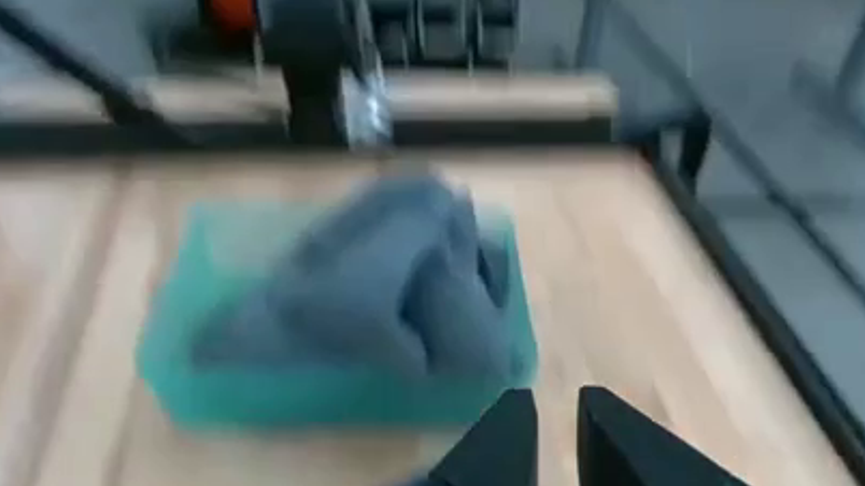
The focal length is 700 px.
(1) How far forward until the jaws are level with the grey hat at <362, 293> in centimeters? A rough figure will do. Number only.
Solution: 30
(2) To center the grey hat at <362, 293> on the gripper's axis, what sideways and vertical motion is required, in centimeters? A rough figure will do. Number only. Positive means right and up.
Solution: (-8, -9)
